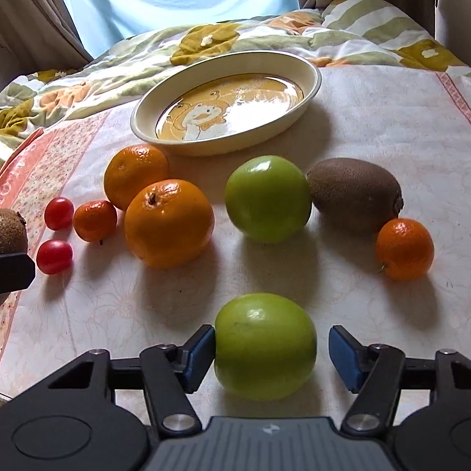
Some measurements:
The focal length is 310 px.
Q: The green apple — how wide is it in reality?
A: around 0.041 metres
Q: Range to the green apple?
A: around 0.115 metres
